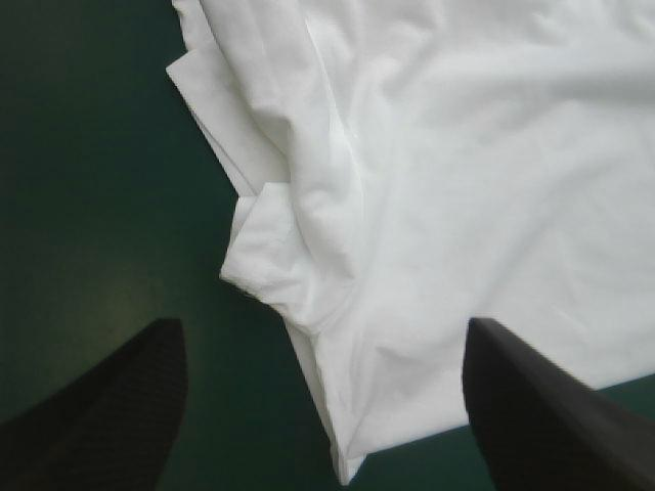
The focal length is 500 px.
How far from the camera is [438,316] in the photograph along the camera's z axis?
0.288 metres

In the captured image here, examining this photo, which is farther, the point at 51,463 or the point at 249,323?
the point at 249,323

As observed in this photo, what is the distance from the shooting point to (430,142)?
29.1cm

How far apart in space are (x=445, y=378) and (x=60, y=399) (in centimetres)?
24.2

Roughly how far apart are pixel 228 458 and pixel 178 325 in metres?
0.208

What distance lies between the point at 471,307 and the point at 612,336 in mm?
81

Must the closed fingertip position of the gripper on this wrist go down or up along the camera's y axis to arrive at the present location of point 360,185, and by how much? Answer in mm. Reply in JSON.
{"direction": "up", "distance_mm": 51}

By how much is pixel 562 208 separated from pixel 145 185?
23.9 cm

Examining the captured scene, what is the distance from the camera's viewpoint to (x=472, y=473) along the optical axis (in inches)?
11.30

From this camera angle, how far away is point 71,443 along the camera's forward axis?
70 millimetres

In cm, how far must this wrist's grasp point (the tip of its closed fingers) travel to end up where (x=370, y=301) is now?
17.1

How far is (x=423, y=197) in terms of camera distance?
0.952ft

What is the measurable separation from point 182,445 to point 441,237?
18.8cm

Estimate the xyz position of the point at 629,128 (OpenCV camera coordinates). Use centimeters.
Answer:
(17.5, -5.3, 29.1)

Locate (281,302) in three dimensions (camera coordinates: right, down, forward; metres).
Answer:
(-0.023, 0.045, 0.276)

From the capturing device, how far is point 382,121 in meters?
0.291

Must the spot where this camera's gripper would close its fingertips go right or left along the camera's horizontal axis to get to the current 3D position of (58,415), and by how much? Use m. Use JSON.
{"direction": "left", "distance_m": 0.041}

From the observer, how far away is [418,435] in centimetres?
28.7

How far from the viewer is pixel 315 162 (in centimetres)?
27.6

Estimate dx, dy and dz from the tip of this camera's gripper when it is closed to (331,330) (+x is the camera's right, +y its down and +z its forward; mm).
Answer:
(3, 31, 168)

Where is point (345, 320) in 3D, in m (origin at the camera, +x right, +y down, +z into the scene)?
(0.013, 0.057, 0.288)

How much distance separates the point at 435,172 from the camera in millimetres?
291

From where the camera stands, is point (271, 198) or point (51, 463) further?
point (271, 198)

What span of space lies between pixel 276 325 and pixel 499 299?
12.8 centimetres
